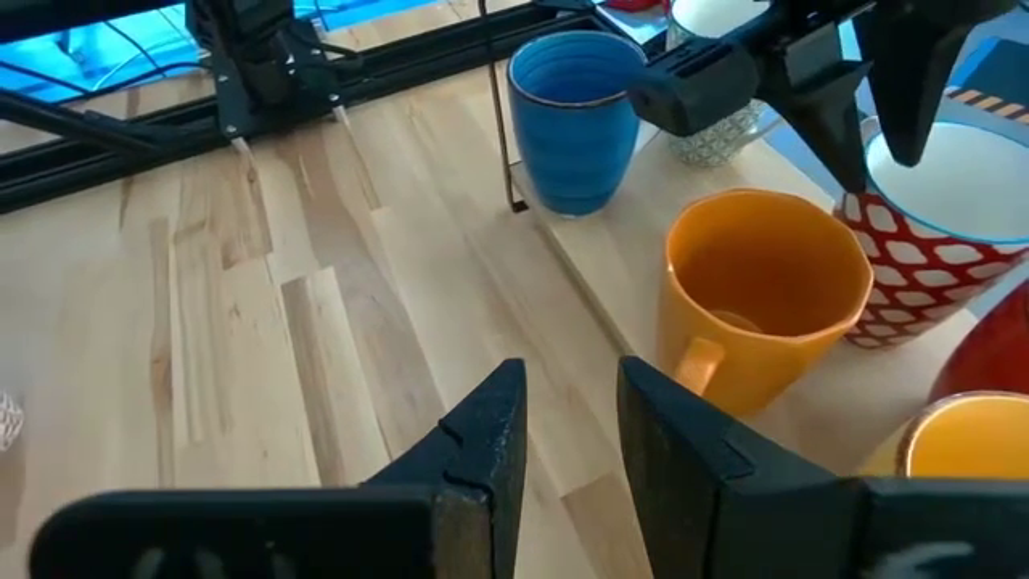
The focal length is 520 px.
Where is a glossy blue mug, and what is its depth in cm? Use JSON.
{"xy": [573, 69], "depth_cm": 35.8}
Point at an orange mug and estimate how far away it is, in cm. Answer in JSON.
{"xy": [766, 287], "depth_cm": 28.5}
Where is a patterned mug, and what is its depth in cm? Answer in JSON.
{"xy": [938, 217], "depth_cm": 23.0}
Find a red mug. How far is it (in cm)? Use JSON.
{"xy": [988, 364], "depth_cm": 21.2}
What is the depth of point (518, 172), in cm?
41.8
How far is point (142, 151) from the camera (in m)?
0.517
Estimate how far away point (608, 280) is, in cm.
34.9
